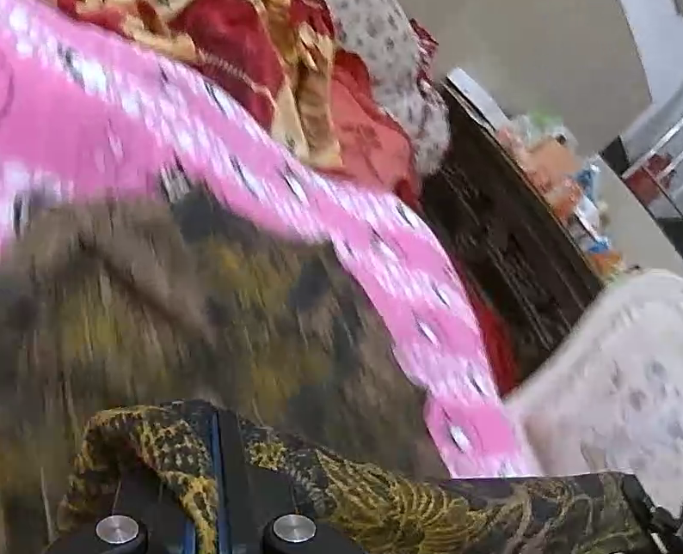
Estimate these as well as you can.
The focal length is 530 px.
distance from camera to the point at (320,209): 25 in.
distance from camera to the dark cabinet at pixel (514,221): 58 in.
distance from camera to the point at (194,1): 28 in.
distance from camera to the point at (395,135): 48 in.
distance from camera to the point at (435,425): 23 in.
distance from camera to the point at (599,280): 50 in.
